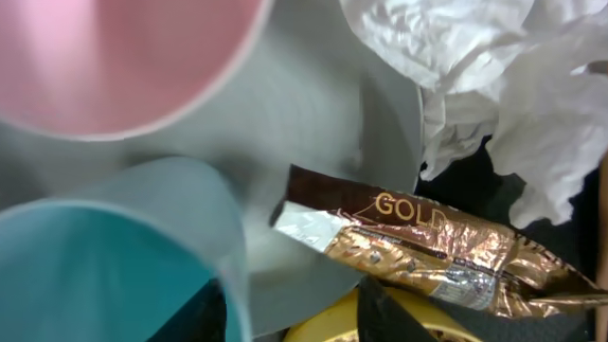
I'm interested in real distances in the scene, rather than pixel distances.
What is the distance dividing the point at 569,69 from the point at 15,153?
216 mm

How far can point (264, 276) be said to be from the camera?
6.89 inches

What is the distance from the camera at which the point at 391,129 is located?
15.3 centimetres

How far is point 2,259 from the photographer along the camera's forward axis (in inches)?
3.11

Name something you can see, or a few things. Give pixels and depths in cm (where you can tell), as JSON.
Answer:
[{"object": "gold-brown wrapper", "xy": [432, 246], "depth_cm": 14.1}, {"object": "grey-white plate", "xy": [337, 130], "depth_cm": 15.9}, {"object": "pink cup", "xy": [103, 46], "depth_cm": 14.2}, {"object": "light blue cup", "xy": [83, 279]}]

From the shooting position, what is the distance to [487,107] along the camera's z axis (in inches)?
5.02

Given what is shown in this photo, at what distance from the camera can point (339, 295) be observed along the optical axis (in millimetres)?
161

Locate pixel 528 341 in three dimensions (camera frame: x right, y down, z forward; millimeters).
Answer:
(126, 96, 195)

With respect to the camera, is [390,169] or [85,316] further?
[390,169]

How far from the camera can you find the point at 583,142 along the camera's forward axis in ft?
0.361

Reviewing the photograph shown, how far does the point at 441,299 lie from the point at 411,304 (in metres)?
0.017

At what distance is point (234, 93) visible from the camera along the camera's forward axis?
15.3cm

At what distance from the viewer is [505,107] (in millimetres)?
125

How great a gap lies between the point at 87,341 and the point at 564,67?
170 millimetres

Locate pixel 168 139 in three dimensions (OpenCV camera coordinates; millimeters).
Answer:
(-62, -15, 157)

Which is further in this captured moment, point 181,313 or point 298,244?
point 298,244

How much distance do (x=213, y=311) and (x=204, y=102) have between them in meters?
0.101

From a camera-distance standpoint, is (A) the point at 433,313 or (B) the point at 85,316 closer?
(B) the point at 85,316
